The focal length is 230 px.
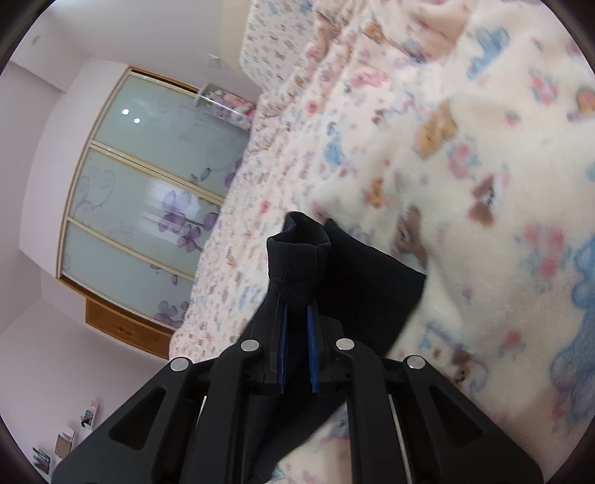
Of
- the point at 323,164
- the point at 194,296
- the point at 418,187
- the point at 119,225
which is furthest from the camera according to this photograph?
the point at 119,225

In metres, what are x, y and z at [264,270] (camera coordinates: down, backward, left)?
(0.041, -0.336, 0.049)

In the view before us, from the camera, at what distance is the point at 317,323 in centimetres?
9.3

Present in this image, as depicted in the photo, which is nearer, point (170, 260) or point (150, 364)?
point (170, 260)

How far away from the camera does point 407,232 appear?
123 mm

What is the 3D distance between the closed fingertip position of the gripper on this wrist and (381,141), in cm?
12.8

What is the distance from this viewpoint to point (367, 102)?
0.196 m

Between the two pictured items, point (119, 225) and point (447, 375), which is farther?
point (119, 225)

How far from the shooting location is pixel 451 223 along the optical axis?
0.261 ft

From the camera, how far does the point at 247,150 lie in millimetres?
1028

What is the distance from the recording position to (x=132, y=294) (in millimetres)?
2047

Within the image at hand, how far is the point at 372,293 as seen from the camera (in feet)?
0.410

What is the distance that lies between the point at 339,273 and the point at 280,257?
5.3 centimetres

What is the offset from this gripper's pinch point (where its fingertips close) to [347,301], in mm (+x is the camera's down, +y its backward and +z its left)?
(0, -9, -30)

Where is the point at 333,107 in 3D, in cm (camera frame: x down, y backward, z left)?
(-18.4, -27.5, -4.8)

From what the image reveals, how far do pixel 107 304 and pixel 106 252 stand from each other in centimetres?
62.6

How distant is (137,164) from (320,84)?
2189 millimetres

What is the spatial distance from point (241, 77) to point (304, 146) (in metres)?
1.487

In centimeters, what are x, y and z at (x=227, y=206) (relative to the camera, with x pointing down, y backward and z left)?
(-17.9, -109.5, 34.9)

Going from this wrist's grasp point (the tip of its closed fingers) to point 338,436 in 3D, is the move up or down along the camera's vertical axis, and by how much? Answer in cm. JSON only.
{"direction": "down", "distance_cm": 8.1}

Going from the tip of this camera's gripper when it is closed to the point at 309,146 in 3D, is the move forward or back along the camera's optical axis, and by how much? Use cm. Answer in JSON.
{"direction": "forward", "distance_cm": 19.0}

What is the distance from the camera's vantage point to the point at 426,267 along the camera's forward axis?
0.104 meters

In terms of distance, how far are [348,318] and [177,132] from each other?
2340 mm

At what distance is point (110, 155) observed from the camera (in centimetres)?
162.0

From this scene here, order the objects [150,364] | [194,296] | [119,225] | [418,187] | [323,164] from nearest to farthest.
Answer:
[418,187]
[323,164]
[194,296]
[119,225]
[150,364]

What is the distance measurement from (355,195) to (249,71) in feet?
3.339

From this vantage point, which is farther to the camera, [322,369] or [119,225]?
[119,225]
